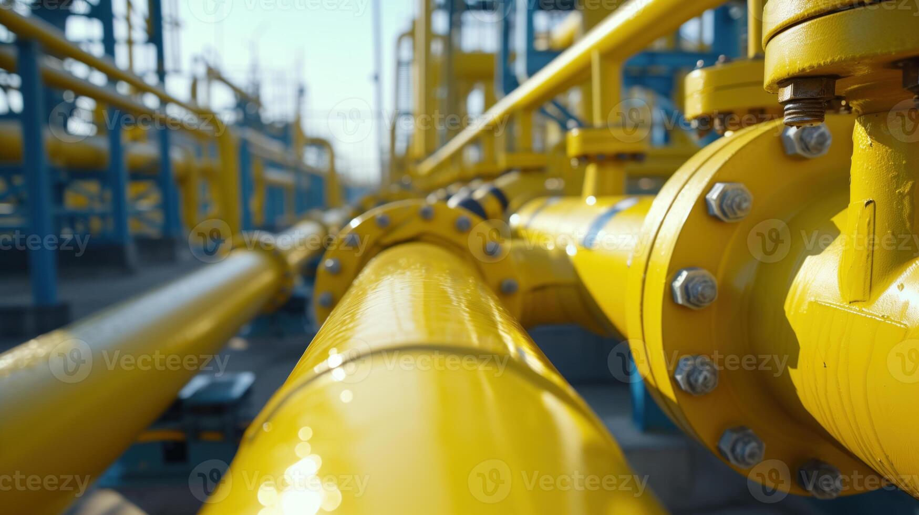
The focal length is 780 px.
The z-distance from the camera to the pipe flange near (733, 302) is 95.4 centimetres.
Relative to the camera, the hex bolt near (806, 99) sits at a depth of 72.7 centimetres.
The depth of pixel (751, 426) is 98.2 centimetres.
The depth of pixel (916, 331) is 69.4 centimetres.
Between pixel (852, 338) and pixel (20, 432), the nearer to the camera turns out to be pixel (852, 338).
Taking depth into account, the hex bolt near (806, 99) and pixel (852, 338) are 23.9 centimetres apart.
Taking depth into account, the pipe flange near (733, 302) and pixel (916, 331) are 27.0 centimetres apart.
